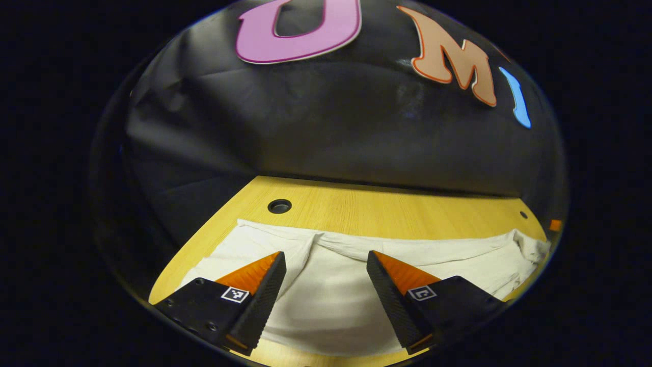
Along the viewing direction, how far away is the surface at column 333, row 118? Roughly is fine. 32 cm.
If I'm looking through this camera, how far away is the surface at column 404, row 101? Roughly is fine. 26 cm.
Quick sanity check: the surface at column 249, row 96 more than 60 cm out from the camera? No.
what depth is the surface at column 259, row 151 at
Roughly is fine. 40 cm.
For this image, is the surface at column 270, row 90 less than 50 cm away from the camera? Yes.
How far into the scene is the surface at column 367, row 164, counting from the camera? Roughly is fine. 38 cm.
